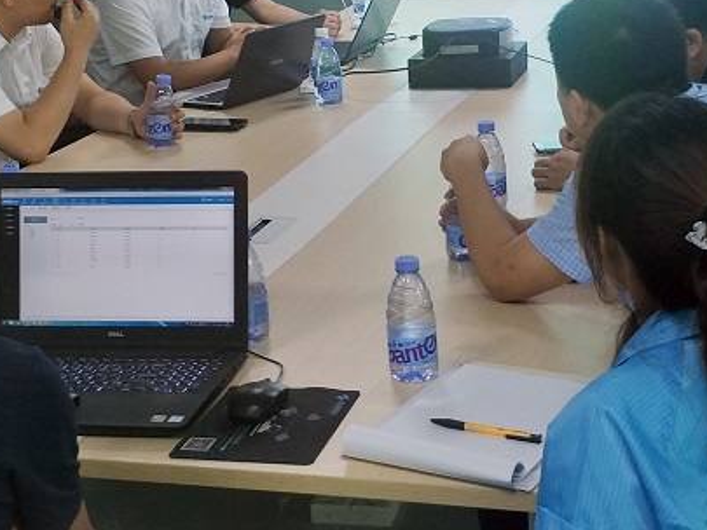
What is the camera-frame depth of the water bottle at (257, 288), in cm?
173.5
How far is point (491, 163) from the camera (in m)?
2.17
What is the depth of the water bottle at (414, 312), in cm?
161.4
